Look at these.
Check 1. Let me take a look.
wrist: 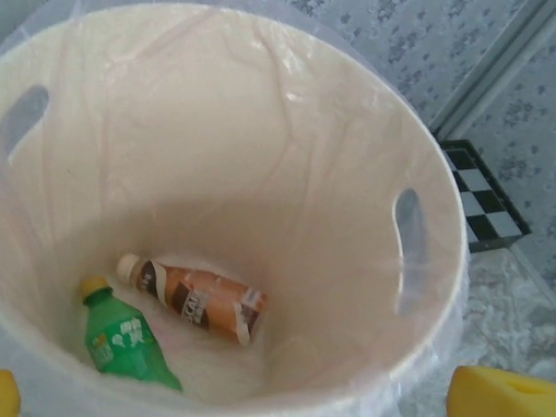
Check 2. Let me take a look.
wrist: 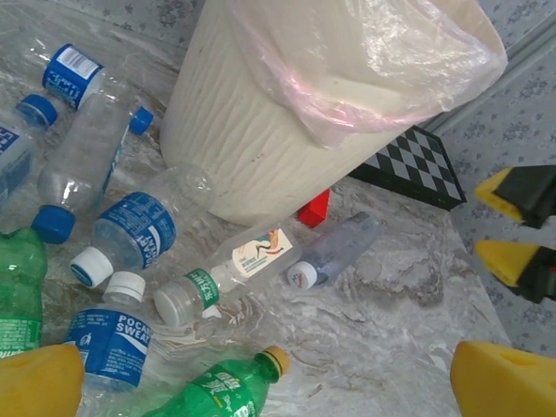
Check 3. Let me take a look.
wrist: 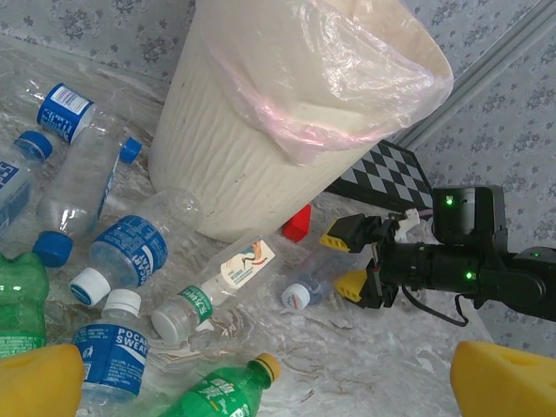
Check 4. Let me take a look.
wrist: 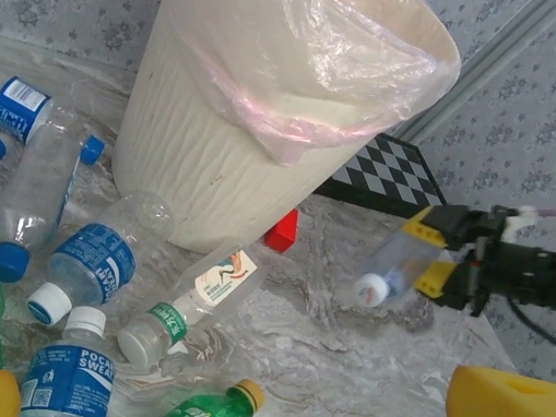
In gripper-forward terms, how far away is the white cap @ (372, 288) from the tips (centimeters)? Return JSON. {"value_cm": 31.3}
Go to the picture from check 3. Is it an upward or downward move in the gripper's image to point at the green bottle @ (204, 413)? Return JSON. {"value": "down"}
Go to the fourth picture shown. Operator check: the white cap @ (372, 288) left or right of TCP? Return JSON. {"value": "right"}
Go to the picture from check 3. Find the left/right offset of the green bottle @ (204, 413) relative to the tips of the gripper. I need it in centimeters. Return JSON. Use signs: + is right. {"right_cm": -4.9}
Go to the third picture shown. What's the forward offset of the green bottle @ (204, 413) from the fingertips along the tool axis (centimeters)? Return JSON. {"value_cm": 13.6}
